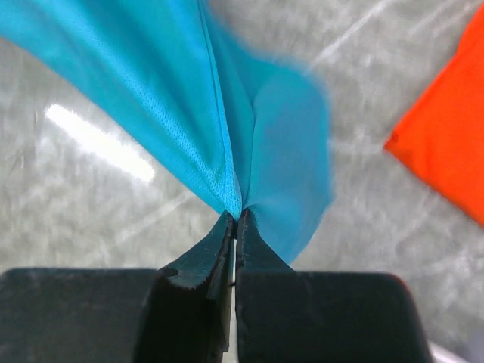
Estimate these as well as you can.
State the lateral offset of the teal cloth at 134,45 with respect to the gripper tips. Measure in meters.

left 0.093

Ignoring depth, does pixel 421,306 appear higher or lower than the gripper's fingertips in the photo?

lower

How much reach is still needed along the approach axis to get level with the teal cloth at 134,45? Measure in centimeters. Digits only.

16.8

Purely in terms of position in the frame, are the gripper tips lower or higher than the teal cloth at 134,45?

lower

